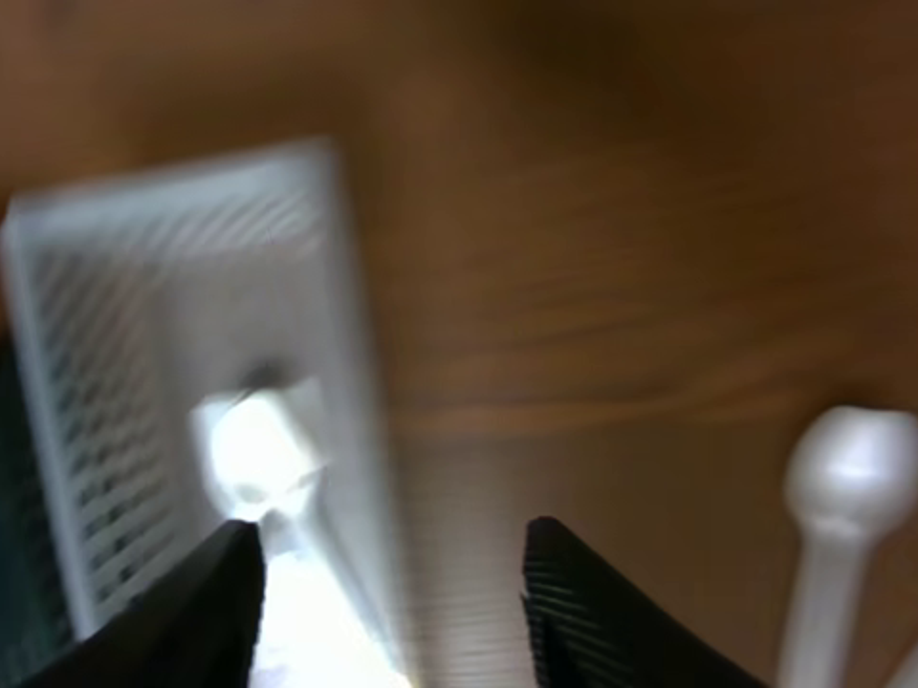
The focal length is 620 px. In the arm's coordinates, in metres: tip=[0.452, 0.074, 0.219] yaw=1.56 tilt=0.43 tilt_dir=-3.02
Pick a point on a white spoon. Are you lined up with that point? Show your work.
White spoon: pixel (857, 471)
Where the gripper would land: (411, 408)
Gap right in the picture: about 0.218 m
Gap up in the picture: about -0.028 m
Picture right, in the arm's axes = (cos(yaw), sin(yaw)) = (cos(1.56), sin(1.56)) = (0.011, 1.000)
Picture up, in the arm's axes = (-sin(yaw), cos(yaw)) = (-1.000, 0.011)
Move = gap right * picture right + gap up * picture up = 0.218 * (0.011, 1.000) + (-0.028) * (-1.000, 0.011) = (0.030, 0.218) m
Target = tip + move = (0.452, 0.074) + (0.030, 0.218) = (0.482, 0.292) m
Distance to move = sqrt(0.030^2 + 0.218^2) = 0.220 m
Lined up (within 0.02 m)? 0.220 >= 0.02, so no
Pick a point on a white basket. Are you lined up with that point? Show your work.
White basket: pixel (178, 274)
Where the gripper would land: (411, 408)
Gap right in the picture: about -0.123 m
Gap up in the picture: about 0.071 m
Picture right, in the arm's axes = (cos(yaw), sin(yaw)) = (cos(1.56), sin(1.56)) = (0.011, 1.000)
Picture up, in the arm's axes = (-sin(yaw), cos(yaw)) = (-1.000, 0.011)
Move = gap right * picture right + gap up * picture up = -0.123 * (0.011, 1.000) + 0.071 * (-1.000, 0.011) = (-0.072, -0.122) m
Target = tip + move = (0.452, 0.074) + (-0.072, -0.122) = (0.380, -0.048) m
Distance to move = sqrt((-0.072)^2 + (-0.122)^2) = 0.142 m
Lined up (within 0.02 m)? 0.142 >= 0.02, so no
